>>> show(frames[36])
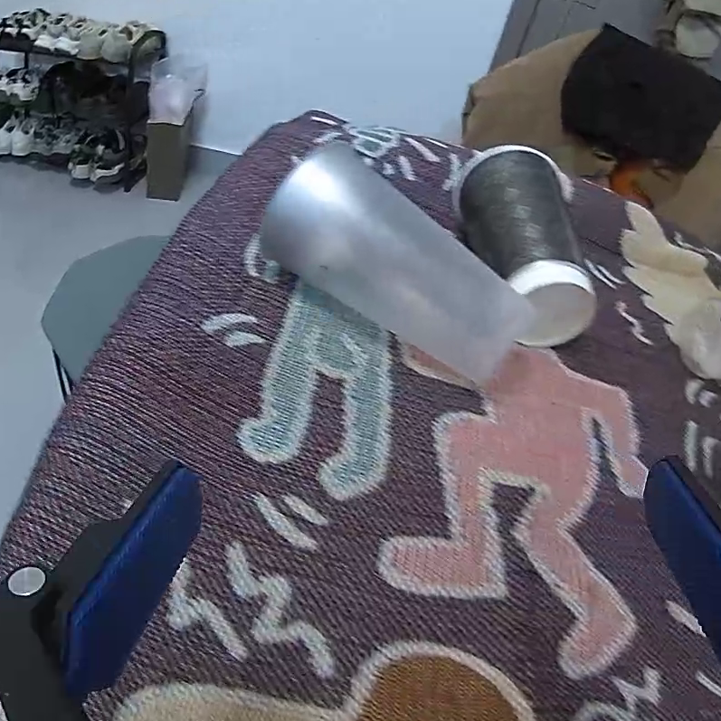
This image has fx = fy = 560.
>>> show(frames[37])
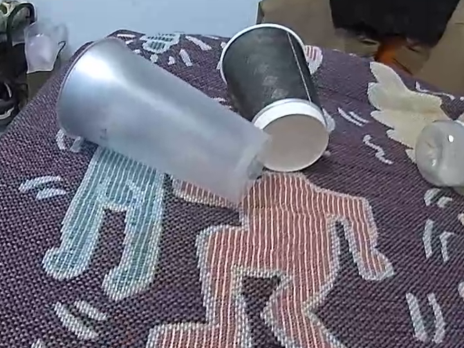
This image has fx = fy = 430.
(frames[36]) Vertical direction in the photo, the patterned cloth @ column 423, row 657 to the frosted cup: up.
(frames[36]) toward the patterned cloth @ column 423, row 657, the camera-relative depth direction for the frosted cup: closer
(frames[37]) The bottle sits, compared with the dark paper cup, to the right in the photo.
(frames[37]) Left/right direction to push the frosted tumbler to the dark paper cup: right.
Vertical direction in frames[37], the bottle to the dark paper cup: up.
